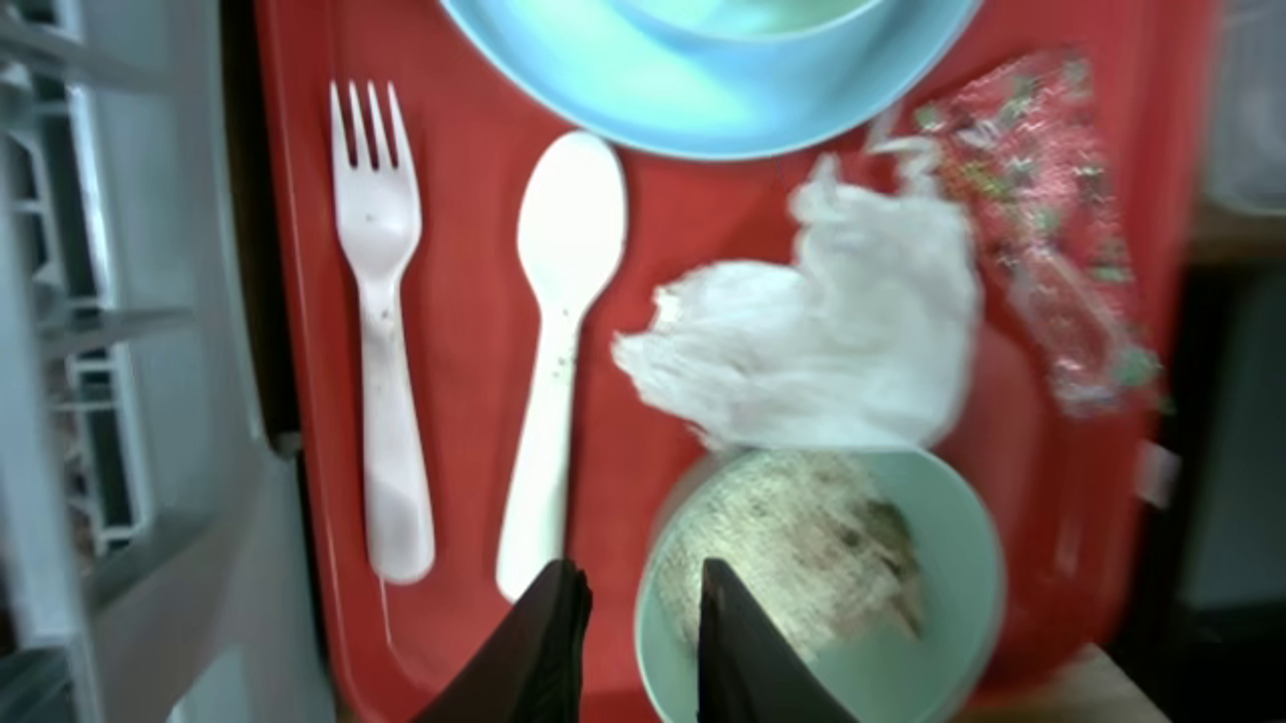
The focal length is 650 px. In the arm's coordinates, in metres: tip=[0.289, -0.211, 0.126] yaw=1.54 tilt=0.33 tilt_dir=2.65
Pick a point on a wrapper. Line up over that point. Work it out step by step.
Wrapper: pixel (1045, 221)
Going straight down, the gripper lands at: (582, 398)
Error right in the picture ≈ 0.165 m
Error up in the picture ≈ 0.062 m
Picture right, in the arm's axes = (cos(yaw), sin(yaw)) = (cos(1.54), sin(1.54)) = (0.031, 1.000)
Picture up, in the arm's axes = (-sin(yaw), cos(yaw)) = (-1.000, 0.031)
Move = error right × picture right + error up × picture up = 0.165 × (0.031, 1.000) + 0.062 × (-1.000, 0.031) = (-0.057, 0.167) m
Goal = tip + move = (0.289, -0.211) + (-0.057, 0.167) = (0.232, -0.044) m
Length of the move = √((-0.057)² + 0.167²) = 0.176 m
Lined up before moving (within 0.02 m)? 0.176 ≥ 0.02, so no
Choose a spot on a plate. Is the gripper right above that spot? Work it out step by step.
Plate: pixel (702, 81)
Going straight down, the gripper lands at: (582, 398)
Error right in the picture ≈ 0.037 m
Error up in the picture ≈ 0.103 m
Picture right, in the arm's axes = (cos(yaw), sin(yaw)) = (cos(1.54), sin(1.54)) = (0.031, 1.000)
Picture up, in the arm's axes = (-sin(yaw), cos(yaw)) = (-1.000, 0.031)
Move = error right × picture right + error up × picture up = 0.037 × (0.031, 1.000) + 0.103 × (-1.000, 0.031) = (-0.102, 0.040) m
Goal = tip + move = (0.289, -0.211) + (-0.102, 0.040) = (0.187, -0.171) m
Length of the move = √((-0.102)² + 0.040²) = 0.110 m
Lined up (within 0.02 m)? 0.110 ≥ 0.02, so no
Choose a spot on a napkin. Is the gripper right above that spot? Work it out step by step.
Napkin: pixel (824, 320)
Going straight down, the gripper lands at: (582, 398)
Error right in the picture ≈ 0.070 m
Error up in the picture ≈ 0.030 m
Picture right, in the arm's axes = (cos(yaw), sin(yaw)) = (cos(1.54), sin(1.54)) = (0.031, 1.000)
Picture up, in the arm's axes = (-sin(yaw), cos(yaw)) = (-1.000, 0.031)
Move = error right × picture right + error up × picture up = 0.070 × (0.031, 1.000) + 0.030 × (-1.000, 0.031) = (-0.028, 0.071) m
Goal = tip + move = (0.289, -0.211) + (-0.028, 0.071) = (0.261, -0.140) m
Length of the move = √((-0.028)² + 0.071²) = 0.076 m
Lined up (within 0.02 m)? 0.076 ≥ 0.02, so no
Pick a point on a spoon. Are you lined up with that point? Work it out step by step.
Spoon: pixel (553, 344)
Going straight down, the gripper lands at: (582, 398)
Error right in the picture ≈ -0.010 m
Error up in the picture ≈ 0.020 m
Picture right, in the arm's axes = (cos(yaw), sin(yaw)) = (cos(1.54), sin(1.54)) = (0.031, 1.000)
Picture up, in the arm's axes = (-sin(yaw), cos(yaw)) = (-1.000, 0.031)
Move = error right × picture right + error up × picture up = -0.010 × (0.031, 1.000) + 0.020 × (-1.000, 0.031) = (-0.020, -0.009) m
Goal = tip + move = (0.289, -0.211) + (-0.020, -0.009) = (0.269, -0.220) m
Length of the move = √((-0.020)² + (-0.009)²) = 0.022 m
Lined up (within 0.02 m)? 0.022 ≥ 0.02, so no
